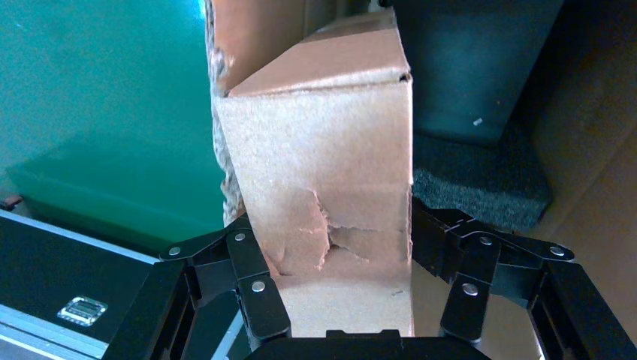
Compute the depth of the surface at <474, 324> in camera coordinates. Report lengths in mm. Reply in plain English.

Depth: 81 mm.

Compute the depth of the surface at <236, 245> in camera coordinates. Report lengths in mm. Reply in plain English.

Depth: 118 mm.

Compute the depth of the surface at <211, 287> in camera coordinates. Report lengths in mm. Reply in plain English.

Depth: 119 mm.

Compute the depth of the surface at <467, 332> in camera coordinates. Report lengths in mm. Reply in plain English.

Depth: 78 mm.

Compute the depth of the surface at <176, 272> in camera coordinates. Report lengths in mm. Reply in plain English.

Depth: 103 mm.

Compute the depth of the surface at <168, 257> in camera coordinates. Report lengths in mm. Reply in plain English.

Depth: 111 mm.

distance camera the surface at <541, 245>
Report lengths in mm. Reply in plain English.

114 mm or so.

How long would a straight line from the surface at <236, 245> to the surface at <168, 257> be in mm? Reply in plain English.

I get 23 mm.

